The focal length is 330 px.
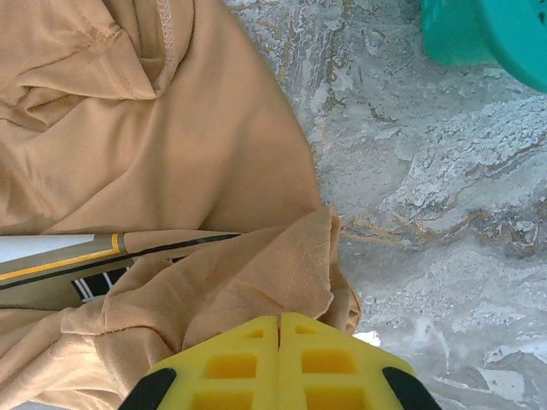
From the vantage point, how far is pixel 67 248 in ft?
0.56

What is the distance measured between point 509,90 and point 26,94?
273mm

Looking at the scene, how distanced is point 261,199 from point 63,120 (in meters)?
0.11

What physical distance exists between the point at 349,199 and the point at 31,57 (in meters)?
0.19

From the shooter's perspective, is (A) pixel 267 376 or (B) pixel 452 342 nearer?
(A) pixel 267 376

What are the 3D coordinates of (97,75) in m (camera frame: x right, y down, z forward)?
(-0.089, -0.065, 0.166)

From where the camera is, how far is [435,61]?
0.629ft

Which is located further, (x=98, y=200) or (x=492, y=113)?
(x=492, y=113)

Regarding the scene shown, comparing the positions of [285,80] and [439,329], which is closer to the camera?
[285,80]

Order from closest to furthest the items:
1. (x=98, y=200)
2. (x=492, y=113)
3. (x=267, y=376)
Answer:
(x=267, y=376), (x=98, y=200), (x=492, y=113)

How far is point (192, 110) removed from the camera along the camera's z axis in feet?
0.58

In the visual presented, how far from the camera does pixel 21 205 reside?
0.18m

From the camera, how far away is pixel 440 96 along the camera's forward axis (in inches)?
7.65

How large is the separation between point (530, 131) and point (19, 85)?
289mm

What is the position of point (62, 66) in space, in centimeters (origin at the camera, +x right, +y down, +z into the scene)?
(-10.8, -7.1, 16.8)

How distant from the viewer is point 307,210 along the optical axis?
19.0cm

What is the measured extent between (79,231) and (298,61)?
15.3cm

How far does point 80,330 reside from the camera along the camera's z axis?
0.14 metres

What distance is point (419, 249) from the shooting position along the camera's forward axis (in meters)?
0.20

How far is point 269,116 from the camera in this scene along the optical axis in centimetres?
18.3

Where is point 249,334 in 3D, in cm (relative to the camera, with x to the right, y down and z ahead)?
(-0.6, 3.0, 7.8)

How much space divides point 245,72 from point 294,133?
0.04m

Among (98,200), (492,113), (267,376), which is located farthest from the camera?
(492,113)
